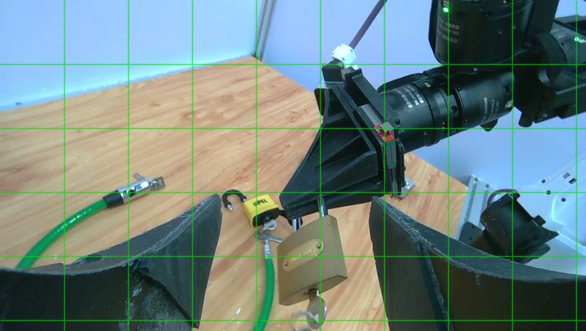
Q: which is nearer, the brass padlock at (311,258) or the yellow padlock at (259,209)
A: The brass padlock
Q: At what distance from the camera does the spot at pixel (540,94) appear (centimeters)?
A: 22.9 centimetres
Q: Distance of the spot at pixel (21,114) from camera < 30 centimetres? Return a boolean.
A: False
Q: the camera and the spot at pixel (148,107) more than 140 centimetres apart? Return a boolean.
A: False
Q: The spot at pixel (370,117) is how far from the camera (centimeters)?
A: 22.8 centimetres
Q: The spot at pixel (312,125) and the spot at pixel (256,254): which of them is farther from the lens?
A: The spot at pixel (312,125)
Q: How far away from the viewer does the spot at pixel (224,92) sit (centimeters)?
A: 71.2 centimetres
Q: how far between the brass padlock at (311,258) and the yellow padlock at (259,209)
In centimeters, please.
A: 25.9 centimetres
